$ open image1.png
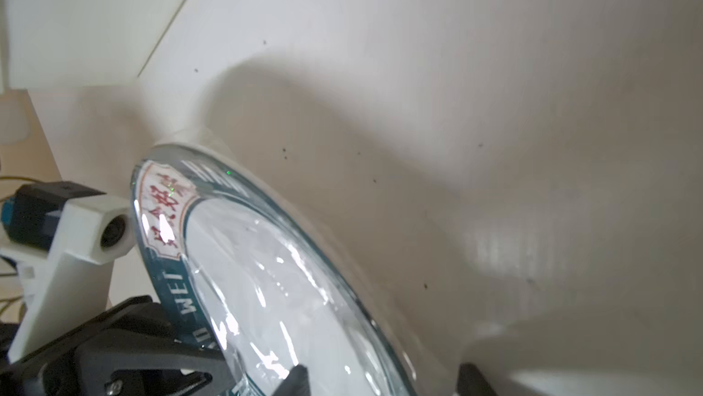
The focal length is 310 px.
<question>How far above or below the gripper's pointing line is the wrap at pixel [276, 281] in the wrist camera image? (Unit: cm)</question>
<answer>Up 0.8cm.</answer>
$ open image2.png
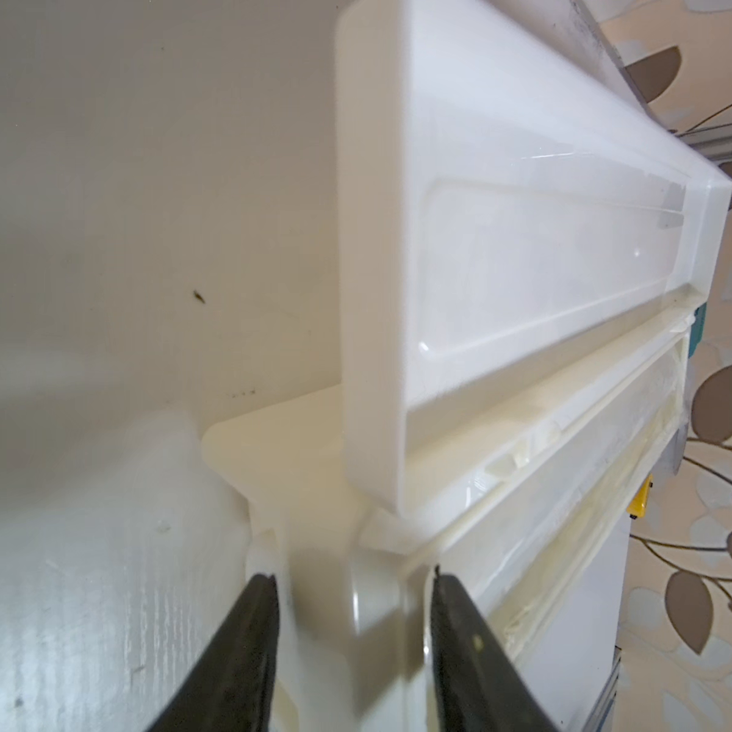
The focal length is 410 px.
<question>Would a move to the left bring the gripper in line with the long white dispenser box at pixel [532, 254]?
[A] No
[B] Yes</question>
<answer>[A]</answer>
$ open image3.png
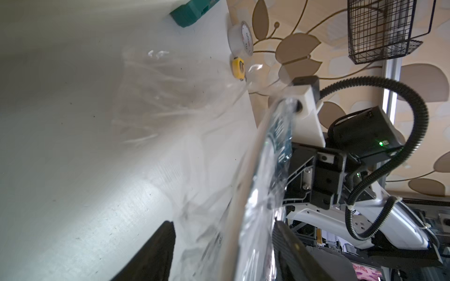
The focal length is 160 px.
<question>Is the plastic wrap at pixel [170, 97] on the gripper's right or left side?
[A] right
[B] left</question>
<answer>[B]</answer>
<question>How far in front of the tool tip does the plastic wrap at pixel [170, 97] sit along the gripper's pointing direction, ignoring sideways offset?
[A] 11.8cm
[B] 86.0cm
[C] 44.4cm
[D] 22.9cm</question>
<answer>[D]</answer>
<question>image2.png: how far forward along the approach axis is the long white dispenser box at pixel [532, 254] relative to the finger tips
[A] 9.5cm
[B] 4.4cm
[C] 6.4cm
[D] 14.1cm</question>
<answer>[B]</answer>
